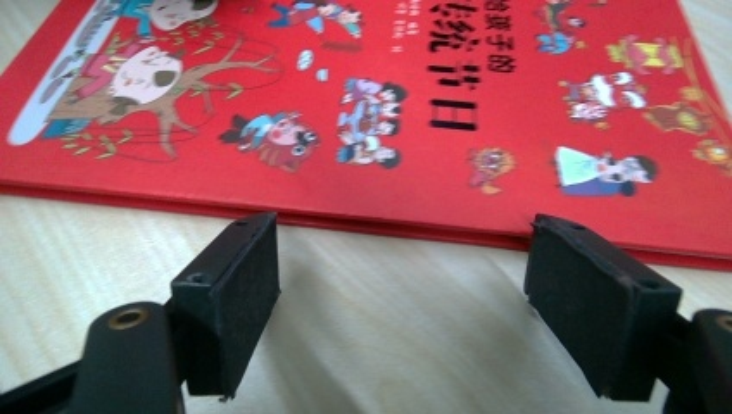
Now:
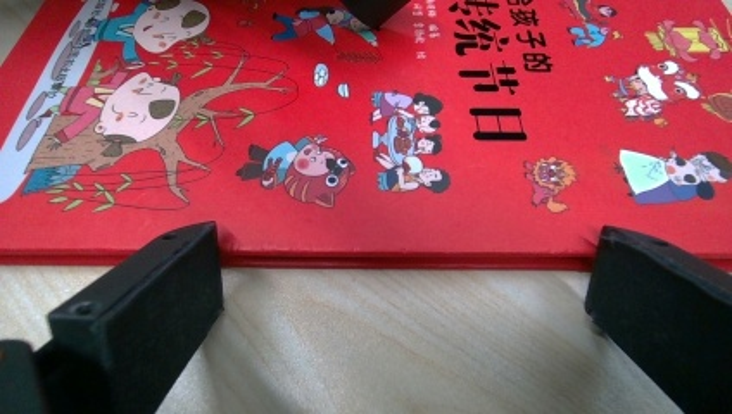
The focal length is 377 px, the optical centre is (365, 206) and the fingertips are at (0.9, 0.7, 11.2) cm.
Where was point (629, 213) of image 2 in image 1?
[555, 201]
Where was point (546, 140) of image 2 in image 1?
[494, 132]
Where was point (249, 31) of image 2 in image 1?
[249, 17]
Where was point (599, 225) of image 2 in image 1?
[526, 209]
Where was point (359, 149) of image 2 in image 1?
[327, 126]
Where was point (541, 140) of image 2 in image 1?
[489, 132]
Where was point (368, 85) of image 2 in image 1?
[345, 72]
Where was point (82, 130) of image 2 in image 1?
[95, 90]
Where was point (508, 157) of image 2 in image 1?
[456, 144]
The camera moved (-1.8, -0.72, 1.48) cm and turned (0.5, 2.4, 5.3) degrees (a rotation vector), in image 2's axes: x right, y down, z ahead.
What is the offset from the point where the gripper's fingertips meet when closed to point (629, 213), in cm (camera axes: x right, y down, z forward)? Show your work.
Same point in image 1: (555, 201)
Lens distortion: small
With the camera's turn undone = (555, 201) rotated by (-0.5, -2.4, -5.3) degrees = (534, 188)
Disparity in x = 534 − 629 = -95 px
Pixels from centre = 534 − 365 = 169 px
Depth = (focal length × move right − pixels from centre × move ahead) / disparity = (377 × (-1.8) − 169 × 1.48) / (-95) = (-678.6 − 250.12) / (-95) = -928.72 / (-95) = 9.8 cm
Right of the camera = (x − centre x) × depth / focal length = (629 − 365) × 9.8 / 377 = 6.9 cm
Down from the camera = (y − centre y) × depth / focal length = (213 − 206) × 9.8 / 377 = 0.2 cm
From the fingertips = (right, down, depth) − fingertips = (6.9, 0.2, 9.8) − (0.9, 0.7, 11.2) = (6.0, -0.5, -1.4) cm
Between the fingers? no
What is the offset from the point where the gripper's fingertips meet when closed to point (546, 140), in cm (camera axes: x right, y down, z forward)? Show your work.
Same point in image 1: (494, 132)
Lens distortion: small
With the camera's turn undone = (494, 132) rotated by (-0.5, -2.4, -5.3) degrees = (469, 126)
Disparity in x = 469 − 546 = -77 px
Pixels from centre = 469 − 365 = 104 px
Depth = (focal length × move right − pixels from centre × move ahead) / disparity = (377 × (-1.8) − 104 × 1.48) / (-77) = (-678.6 − 153.92) / (-77) = -832.52 / (-77) = 10.8 cm
Right of the camera = (x − centre x) × depth / focal length = (546 − 365) × 10.8 / 377 = 5.2 cm
Down from the camera = (y − centre y) × depth / focal length = (140 − 206) × 10.8 / 377 = -1.9 cm
From the fingertips = (right, down, depth) − fingertips = (5.2, -1.9, 10.8) − (0.9, 0.7, 11.2) = (4.3, -2.6, -0.4) cm
Between the fingers? no
